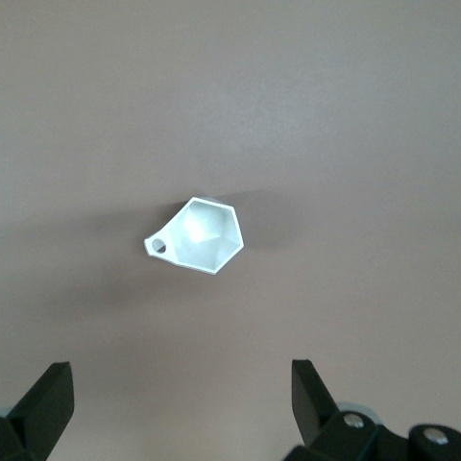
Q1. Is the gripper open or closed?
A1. Open

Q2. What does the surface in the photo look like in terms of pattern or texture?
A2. It is smooth and plain, with soft shadows and no printed pattern.

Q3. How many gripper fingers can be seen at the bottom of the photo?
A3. Two

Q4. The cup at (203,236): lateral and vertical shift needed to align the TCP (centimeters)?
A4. The move is 0.9 centimetres to the right and 1.7 centimetres up.

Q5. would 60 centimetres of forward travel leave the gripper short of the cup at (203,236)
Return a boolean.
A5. false

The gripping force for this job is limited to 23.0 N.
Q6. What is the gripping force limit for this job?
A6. The gripping force limit is 23.0 N.

